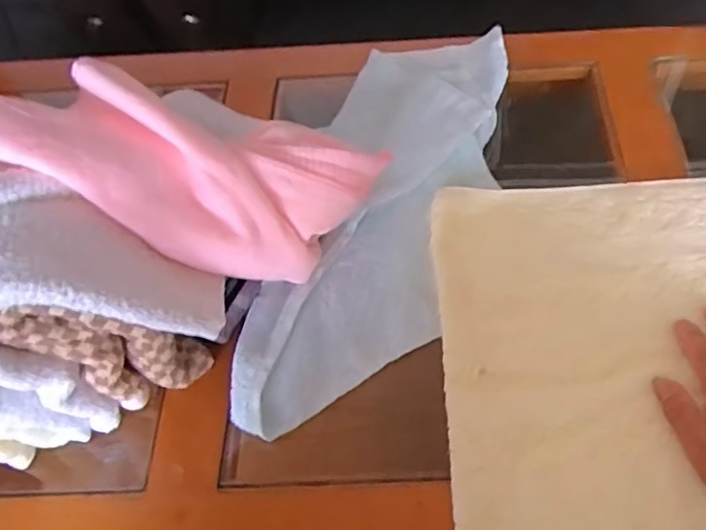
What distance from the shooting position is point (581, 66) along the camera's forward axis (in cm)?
64.1

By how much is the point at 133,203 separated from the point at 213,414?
6.51 inches

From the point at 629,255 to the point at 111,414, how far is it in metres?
0.43

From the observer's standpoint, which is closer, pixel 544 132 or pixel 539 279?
pixel 539 279

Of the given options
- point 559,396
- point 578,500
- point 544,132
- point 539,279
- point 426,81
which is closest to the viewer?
point 578,500

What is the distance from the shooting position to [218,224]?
432mm

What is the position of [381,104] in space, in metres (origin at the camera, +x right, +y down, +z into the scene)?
(0.033, -0.161, 0.626)

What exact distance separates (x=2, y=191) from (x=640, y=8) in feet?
4.52

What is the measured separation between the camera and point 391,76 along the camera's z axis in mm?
655

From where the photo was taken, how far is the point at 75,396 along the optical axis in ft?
1.39

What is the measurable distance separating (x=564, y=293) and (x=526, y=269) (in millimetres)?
36

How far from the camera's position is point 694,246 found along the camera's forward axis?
1.562ft

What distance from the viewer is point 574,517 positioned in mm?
372

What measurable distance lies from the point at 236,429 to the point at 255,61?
442 millimetres

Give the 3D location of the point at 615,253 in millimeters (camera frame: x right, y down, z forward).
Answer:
(220, -9, 479)

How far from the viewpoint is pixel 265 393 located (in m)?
0.44

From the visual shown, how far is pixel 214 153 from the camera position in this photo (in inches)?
17.26

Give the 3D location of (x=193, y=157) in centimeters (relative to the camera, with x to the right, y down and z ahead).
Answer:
(-10.7, -7.1, 43.4)

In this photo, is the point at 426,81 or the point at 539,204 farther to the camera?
the point at 426,81

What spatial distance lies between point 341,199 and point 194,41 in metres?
0.91

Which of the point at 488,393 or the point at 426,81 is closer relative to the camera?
the point at 488,393

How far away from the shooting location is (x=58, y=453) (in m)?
0.47

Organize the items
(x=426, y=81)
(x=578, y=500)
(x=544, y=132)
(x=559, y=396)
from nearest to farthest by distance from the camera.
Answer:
(x=578, y=500) < (x=559, y=396) < (x=426, y=81) < (x=544, y=132)
